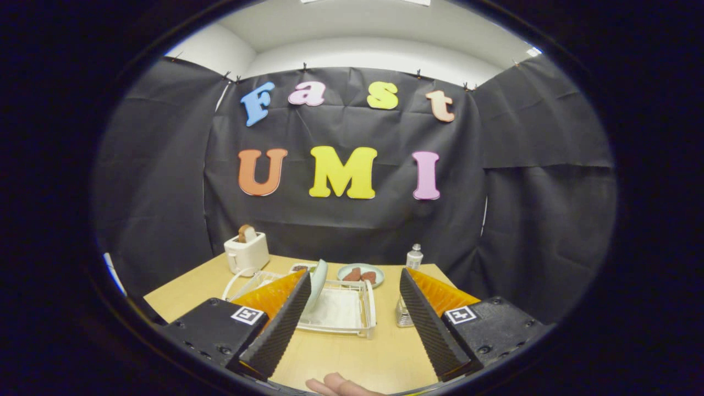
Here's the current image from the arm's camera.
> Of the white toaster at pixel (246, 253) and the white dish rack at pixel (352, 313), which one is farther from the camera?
white toaster
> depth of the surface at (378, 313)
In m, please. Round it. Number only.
0.44
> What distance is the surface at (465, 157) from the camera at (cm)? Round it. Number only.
90
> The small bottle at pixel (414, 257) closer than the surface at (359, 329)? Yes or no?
No.
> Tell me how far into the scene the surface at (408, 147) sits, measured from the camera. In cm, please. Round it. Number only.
90
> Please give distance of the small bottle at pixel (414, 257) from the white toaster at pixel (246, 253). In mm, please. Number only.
616
